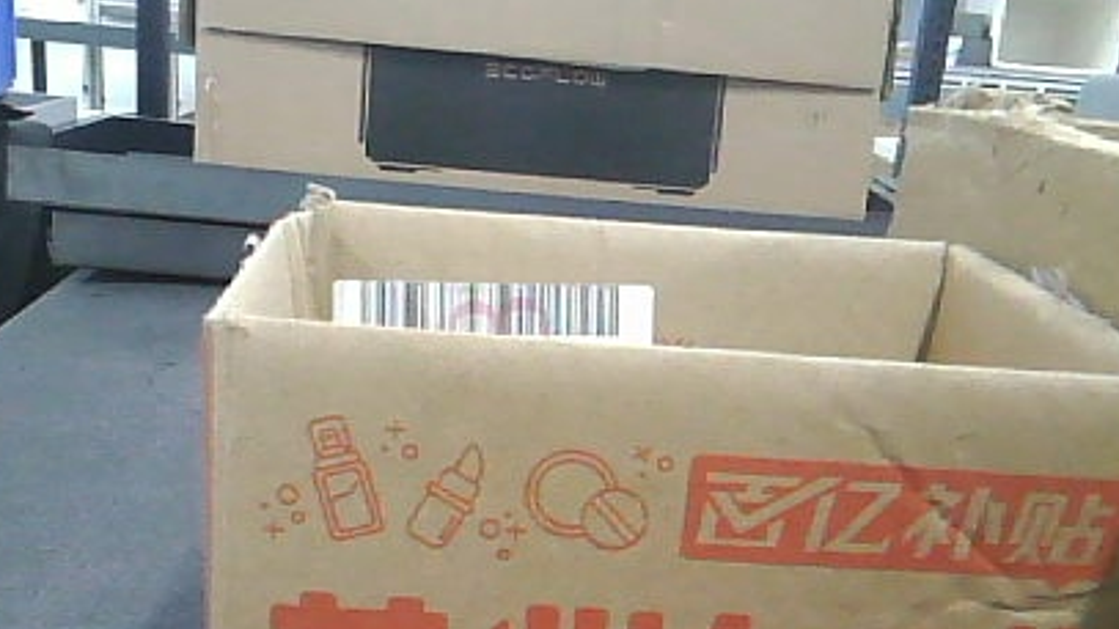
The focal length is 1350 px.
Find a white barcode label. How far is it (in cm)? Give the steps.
Position in the image: (614, 311)
Edge pixels: (333, 307), (652, 313)
Span in the image = sqrt((652 - 333)^2 + (313 - 307)^2) = 319 px
Physical span ≈ 9.4 cm
Distance = focal length * physical span / span in the image = 1350 * 9.4 / 319 = 39.8 cm
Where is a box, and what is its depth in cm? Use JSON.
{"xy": [839, 531], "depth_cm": 27.0}
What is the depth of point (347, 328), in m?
0.26
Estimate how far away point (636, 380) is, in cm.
25.8
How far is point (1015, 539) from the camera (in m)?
0.27
